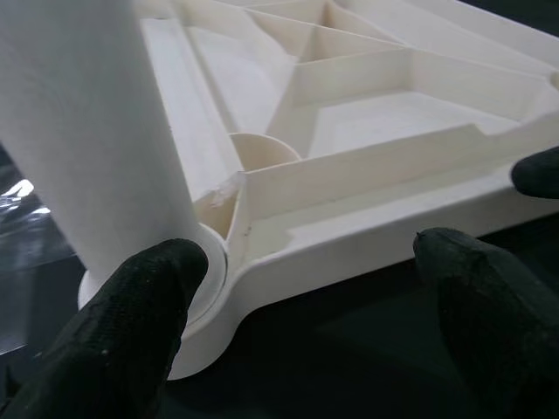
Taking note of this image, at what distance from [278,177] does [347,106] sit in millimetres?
136

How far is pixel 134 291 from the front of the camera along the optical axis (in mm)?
70

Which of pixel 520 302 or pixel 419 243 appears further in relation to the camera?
pixel 419 243

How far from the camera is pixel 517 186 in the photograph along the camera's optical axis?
0.159 meters

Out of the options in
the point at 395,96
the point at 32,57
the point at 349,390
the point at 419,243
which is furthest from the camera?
the point at 395,96

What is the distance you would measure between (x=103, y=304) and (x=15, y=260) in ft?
0.524

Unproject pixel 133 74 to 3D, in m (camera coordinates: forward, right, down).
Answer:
(0.076, -0.032, -0.028)

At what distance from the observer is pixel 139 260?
77 millimetres

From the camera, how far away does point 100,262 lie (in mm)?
98

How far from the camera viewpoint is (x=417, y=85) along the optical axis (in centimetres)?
29.4

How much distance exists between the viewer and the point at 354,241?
0.150 m

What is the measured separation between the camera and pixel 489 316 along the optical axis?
0.069 metres

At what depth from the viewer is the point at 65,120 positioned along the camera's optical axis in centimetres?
7.1

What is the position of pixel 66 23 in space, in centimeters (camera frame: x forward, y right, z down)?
(6.3, -3.9, -3.2)

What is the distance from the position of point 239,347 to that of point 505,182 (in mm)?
141

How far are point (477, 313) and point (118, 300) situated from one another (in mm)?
71

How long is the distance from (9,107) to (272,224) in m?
0.124

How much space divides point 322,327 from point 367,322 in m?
0.020

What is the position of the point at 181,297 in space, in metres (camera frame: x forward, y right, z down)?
(0.081, -0.023, 0.021)

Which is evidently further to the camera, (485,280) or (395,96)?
(395,96)

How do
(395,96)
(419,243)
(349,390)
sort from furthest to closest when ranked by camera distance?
(395,96) > (349,390) > (419,243)

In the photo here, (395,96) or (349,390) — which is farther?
(395,96)

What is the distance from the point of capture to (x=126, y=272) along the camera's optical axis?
0.074 meters
